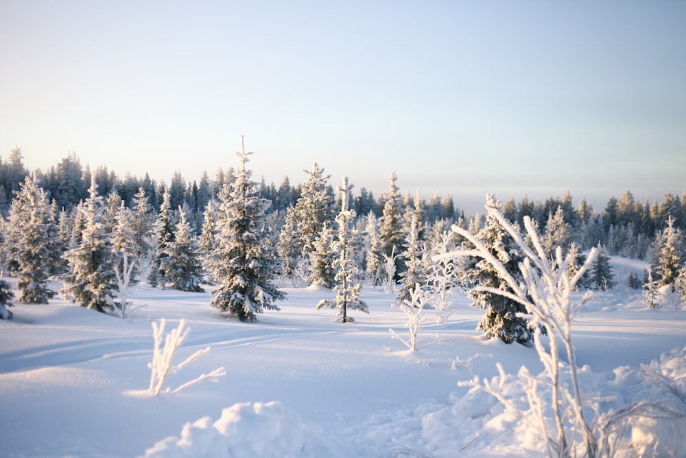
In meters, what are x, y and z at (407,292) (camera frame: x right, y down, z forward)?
(4.42, 4.40, 26.92)

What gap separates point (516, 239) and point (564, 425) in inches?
219

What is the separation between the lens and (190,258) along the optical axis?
3128 centimetres

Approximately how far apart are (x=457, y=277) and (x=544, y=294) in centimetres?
1746

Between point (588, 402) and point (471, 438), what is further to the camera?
point (471, 438)

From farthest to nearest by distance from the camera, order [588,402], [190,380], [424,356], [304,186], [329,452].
[304,186], [424,356], [190,380], [329,452], [588,402]

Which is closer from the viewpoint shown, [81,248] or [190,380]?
[190,380]

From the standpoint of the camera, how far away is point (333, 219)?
150ft

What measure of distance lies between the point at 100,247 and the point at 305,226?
2815 centimetres

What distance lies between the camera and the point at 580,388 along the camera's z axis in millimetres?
8891

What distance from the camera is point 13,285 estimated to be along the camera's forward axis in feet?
83.8

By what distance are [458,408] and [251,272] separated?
37.4 feet

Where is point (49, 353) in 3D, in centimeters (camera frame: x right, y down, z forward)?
(-641, 272, 852)

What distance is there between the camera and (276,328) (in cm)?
1468

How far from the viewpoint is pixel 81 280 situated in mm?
14805

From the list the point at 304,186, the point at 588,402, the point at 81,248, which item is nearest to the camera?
the point at 588,402

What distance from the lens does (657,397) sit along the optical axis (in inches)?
288

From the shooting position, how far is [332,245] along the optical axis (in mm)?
18234

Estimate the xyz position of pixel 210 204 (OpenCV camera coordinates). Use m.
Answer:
(-14.83, -2.77, 43.88)

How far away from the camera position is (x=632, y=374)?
32.4 ft

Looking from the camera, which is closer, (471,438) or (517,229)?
(517,229)

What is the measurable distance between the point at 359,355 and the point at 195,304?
502 inches

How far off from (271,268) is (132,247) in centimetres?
2778
